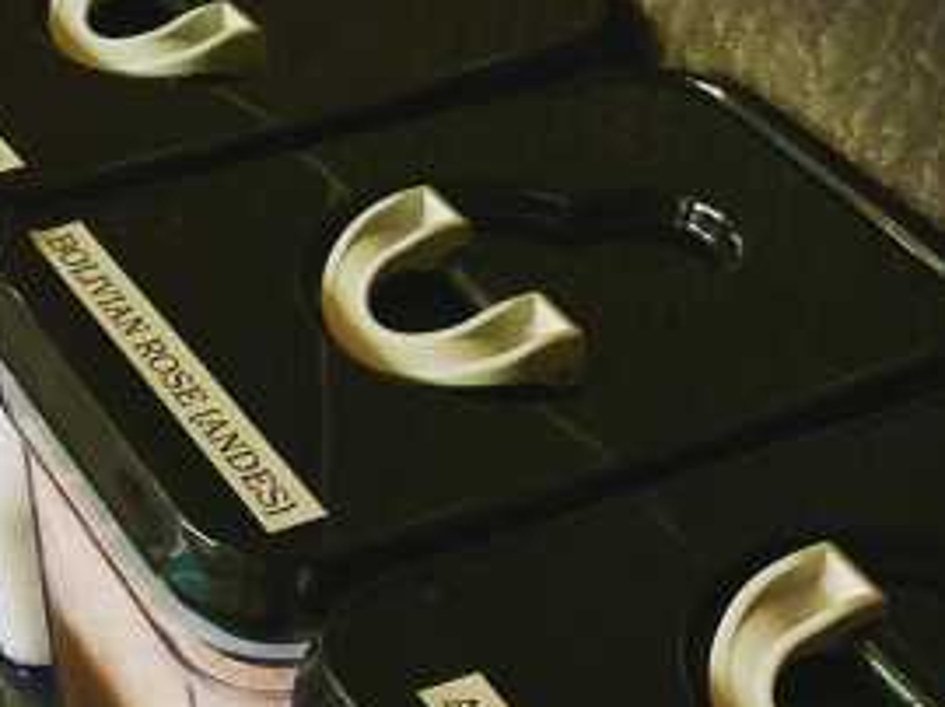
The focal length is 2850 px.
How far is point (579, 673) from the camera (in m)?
0.483
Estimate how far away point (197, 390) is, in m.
0.534
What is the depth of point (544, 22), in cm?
63.3
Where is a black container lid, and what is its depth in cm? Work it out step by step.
Location: (477, 446)
Endpoints: (50, 418), (918, 236)
Apparent size = √((918 - 50)² + (418 - 236)²) = 887 px
True size ≈ 17.2 cm
Distance = focal length × true size / apparent size = 2850 × 17.2 / 887 = 55.3 cm
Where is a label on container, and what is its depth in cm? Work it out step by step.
Location: (180, 379)
Endpoints: (50, 229), (302, 523)
Apparent size = √((302 - 50)² + (523 - 229)²) = 387 px
True size ≈ 7.3 cm
Distance = focal length × true size / apparent size = 2850 × 7.3 / 387 = 53.8 cm
